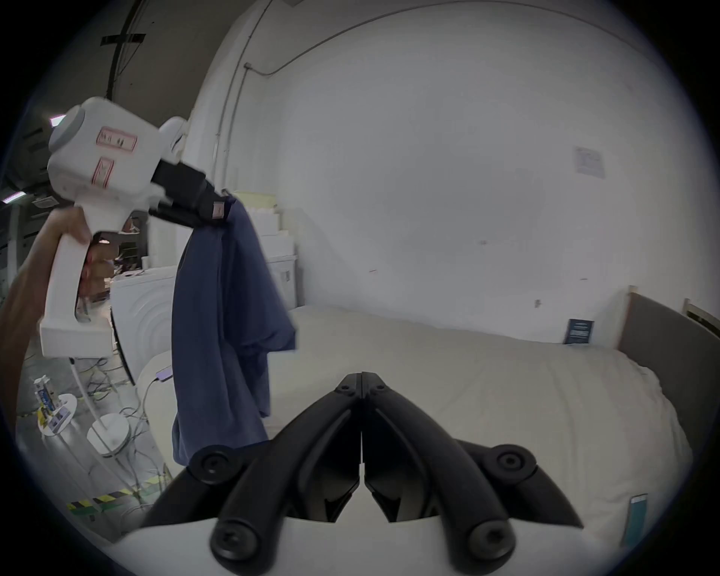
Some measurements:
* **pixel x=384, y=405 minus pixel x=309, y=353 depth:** -28.5 inches
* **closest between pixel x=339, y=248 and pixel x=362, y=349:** pixel x=362, y=349
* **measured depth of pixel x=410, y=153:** 42.5 inches
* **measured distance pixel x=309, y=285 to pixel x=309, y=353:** 35.9 inches
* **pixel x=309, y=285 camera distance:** 64.9 inches
